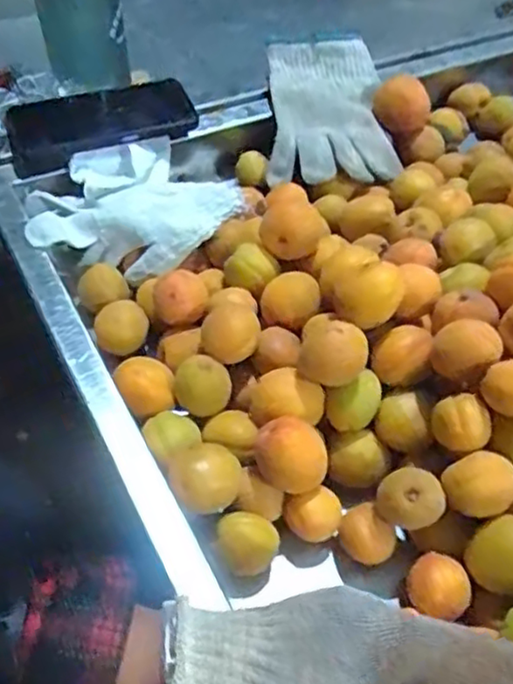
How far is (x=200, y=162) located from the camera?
2.148ft

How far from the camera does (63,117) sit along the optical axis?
614 millimetres

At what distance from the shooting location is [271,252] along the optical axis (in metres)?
0.510

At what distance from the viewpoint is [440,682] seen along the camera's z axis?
23.8 centimetres

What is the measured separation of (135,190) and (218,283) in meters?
0.113

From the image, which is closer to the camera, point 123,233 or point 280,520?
point 280,520

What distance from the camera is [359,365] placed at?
428mm

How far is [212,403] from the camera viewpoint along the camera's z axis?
0.448 meters

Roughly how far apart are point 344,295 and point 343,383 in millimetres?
58

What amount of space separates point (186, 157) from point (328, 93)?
6.18 inches

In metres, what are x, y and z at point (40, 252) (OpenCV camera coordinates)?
(-0.178, -0.071, 0.509)

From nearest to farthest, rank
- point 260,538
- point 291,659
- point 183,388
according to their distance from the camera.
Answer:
point 291,659 < point 260,538 < point 183,388

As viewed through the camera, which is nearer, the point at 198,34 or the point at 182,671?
the point at 182,671

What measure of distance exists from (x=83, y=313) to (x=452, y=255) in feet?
0.977

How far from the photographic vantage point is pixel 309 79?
67.7cm

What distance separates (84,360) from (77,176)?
208 mm

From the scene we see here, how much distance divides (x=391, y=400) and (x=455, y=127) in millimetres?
383

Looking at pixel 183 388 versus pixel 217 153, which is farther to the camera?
pixel 217 153

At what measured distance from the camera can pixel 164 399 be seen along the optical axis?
451mm

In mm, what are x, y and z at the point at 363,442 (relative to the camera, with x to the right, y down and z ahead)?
(68, 69, 440)

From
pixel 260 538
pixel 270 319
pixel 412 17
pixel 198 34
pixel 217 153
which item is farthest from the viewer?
pixel 412 17

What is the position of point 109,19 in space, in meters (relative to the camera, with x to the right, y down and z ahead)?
(-0.139, -0.293, 0.599)

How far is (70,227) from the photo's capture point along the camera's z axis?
20.86 inches
